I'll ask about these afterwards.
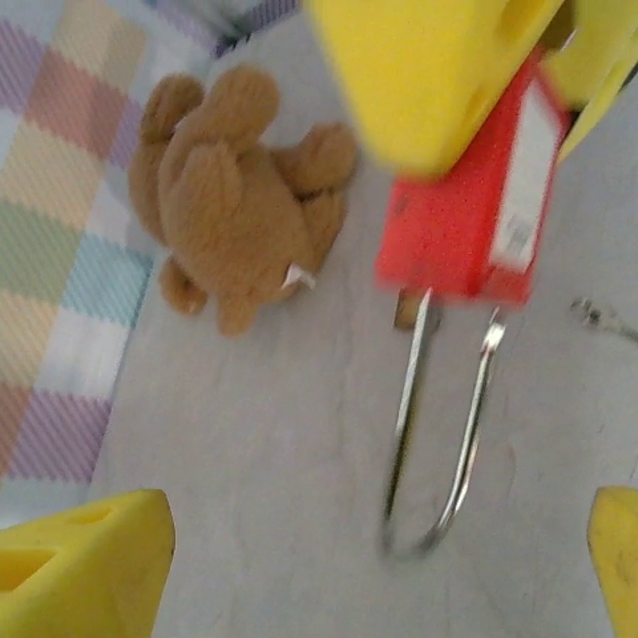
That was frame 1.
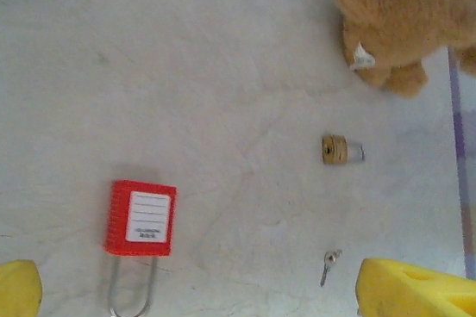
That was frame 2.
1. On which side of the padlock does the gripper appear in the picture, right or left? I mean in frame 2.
Right.
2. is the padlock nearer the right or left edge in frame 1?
Right.
